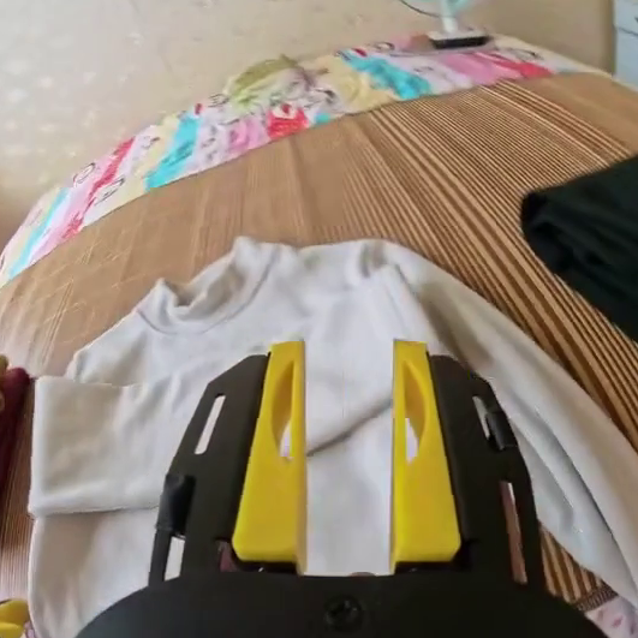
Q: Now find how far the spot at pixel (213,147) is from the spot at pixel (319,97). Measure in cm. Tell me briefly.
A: Straight line: 32.2 cm.
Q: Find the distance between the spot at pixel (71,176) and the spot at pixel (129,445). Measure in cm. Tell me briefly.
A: My estimate is 170.5 cm.
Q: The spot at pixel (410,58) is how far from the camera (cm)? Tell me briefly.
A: About 92.2 cm from the camera.
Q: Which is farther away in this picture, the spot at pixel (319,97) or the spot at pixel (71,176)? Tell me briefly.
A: The spot at pixel (71,176), it's more distant.
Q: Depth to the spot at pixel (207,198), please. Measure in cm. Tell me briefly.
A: About 63.4 cm from the camera.
